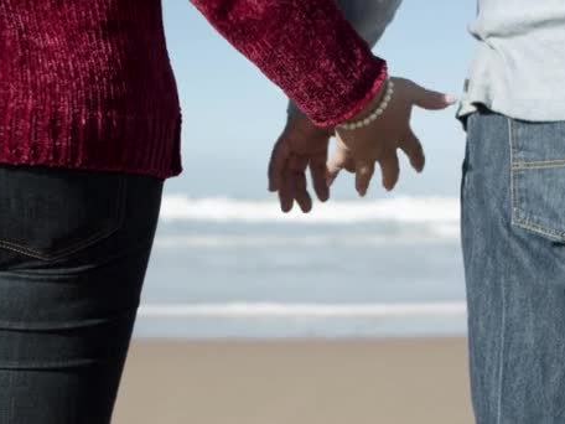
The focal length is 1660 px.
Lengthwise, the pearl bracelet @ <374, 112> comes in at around 7 centimetres.
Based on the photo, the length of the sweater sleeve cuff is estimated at 8 centimetres.
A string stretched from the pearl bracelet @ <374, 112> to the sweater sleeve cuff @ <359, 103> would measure 5 centimetres.
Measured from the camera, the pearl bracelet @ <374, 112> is 170 centimetres away.
